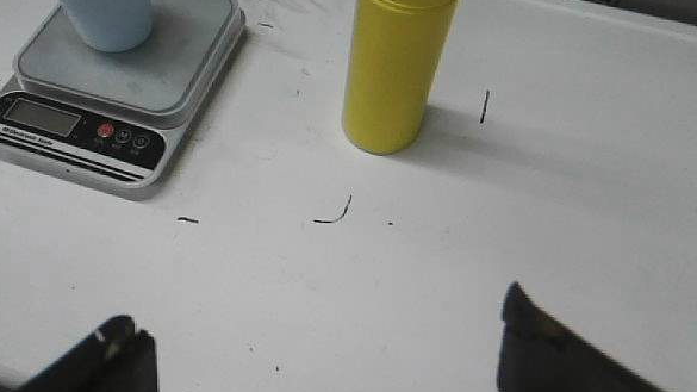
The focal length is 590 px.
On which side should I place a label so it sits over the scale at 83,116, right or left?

left

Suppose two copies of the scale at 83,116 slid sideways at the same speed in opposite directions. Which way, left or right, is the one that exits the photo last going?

right

